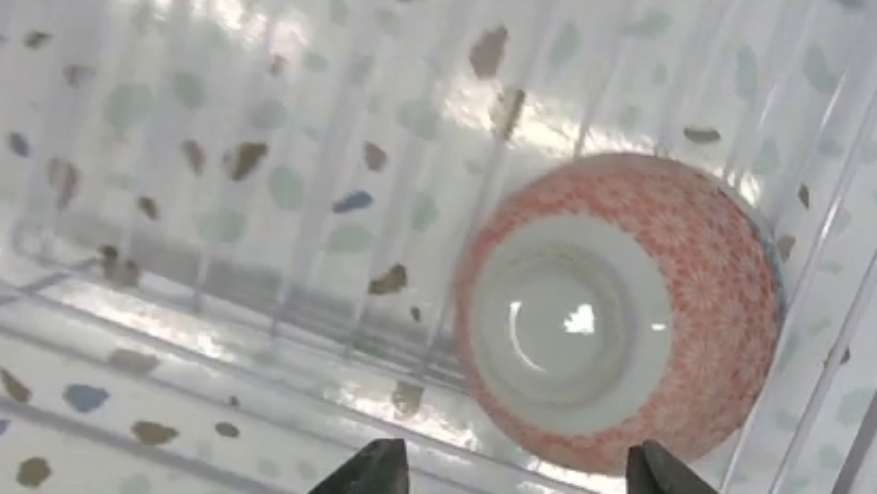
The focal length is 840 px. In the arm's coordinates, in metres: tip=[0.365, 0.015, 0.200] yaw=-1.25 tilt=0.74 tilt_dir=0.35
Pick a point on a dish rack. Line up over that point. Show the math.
Dish rack: pixel (252, 73)
Spot straight below the gripper: (527, 367)
Gap right in the image ~ -0.109 m
Gap up in the image ~ 0.104 m
Image right, in the arm's axes = (cos(yaw), sin(yaw)) = (cos(-1.25), sin(-1.25)) = (0.315, -0.949)
Image up, in the arm's axes = (-sin(yaw), cos(yaw)) = (0.949, 0.315)
Move = gap right * image right + gap up * image up = -0.109 * (0.315, -0.949) + 0.104 * (0.949, 0.315) = (0.064, 0.136) m
New position = tip + move = (0.365, 0.015) + (0.064, 0.136) = (0.429, 0.151) m
Distance to move = sqrt(0.064**2 + 0.136**2) = 0.150 m
Lined up to begin with (within 0.02 m)? 0.150 >= 0.02, so no
